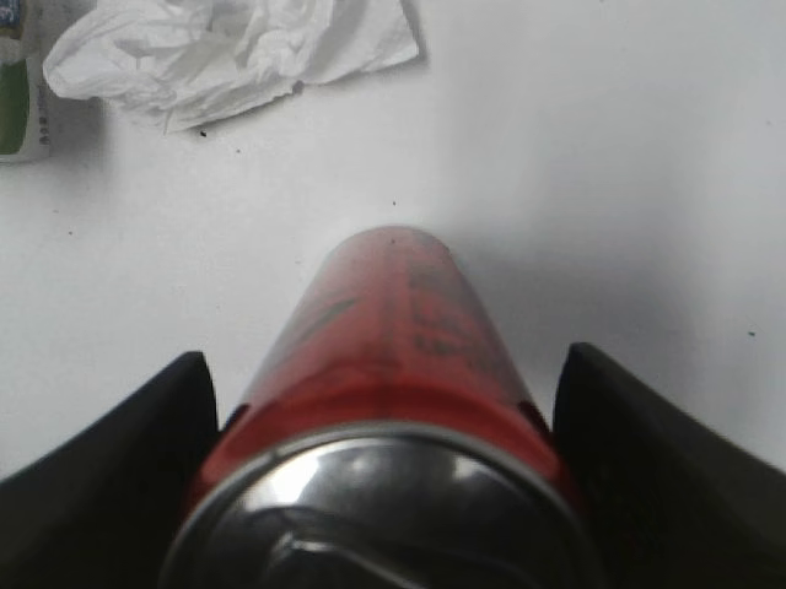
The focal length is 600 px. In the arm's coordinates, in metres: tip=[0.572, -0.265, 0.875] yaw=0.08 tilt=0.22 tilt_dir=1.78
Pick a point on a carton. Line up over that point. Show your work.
Carton: pixel (22, 86)
Where the gripper would land: (389, 398)
Error right in the image ~ -0.113 m
Error up in the image ~ 0.067 m
Image right, in the arm's axes = (cos(yaw), sin(yaw)) = (cos(0.08), sin(0.08)) = (0.997, 0.080)
Image up, in the arm's axes = (-sin(yaw), cos(yaw)) = (-0.080, 0.997)
Move = error right * image right + error up * image up = -0.113 * (0.997, 0.080) + 0.067 * (-0.080, 0.997) = (-0.118, 0.058) m
Target = tip + move = (0.572, -0.265) + (-0.118, 0.058) = (0.454, -0.207) m
Distance to move = sqrt((-0.118)**2 + 0.058**2) = 0.131 m
Lined up to begin with (within 0.02 m)? 0.131 >= 0.02, so no
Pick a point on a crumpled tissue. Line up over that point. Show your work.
Crumpled tissue: pixel (235, 55)
Where the gripper would land: (389, 398)
Error right in the image ~ -0.046 m
Error up in the image ~ 0.075 m
Image right, in the arm's axes = (cos(yaw), sin(yaw)) = (cos(0.08), sin(0.08)) = (0.997, 0.080)
Image up, in the arm's axes = (-sin(yaw), cos(yaw)) = (-0.080, 0.997)
Move = error right * image right + error up * image up = -0.046 * (0.997, 0.080) + 0.075 * (-0.080, 0.997) = (-0.052, 0.071) m
Target = tip + move = (0.572, -0.265) + (-0.052, 0.071) = (0.520, -0.194) m
Distance to move = sqrt((-0.052)**2 + 0.071**2) = 0.088 m
Lined up to begin with (within 0.02 m)? 0.088 >= 0.02, so no
